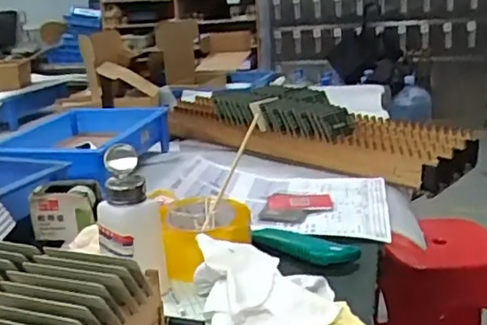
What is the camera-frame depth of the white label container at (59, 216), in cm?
70.4
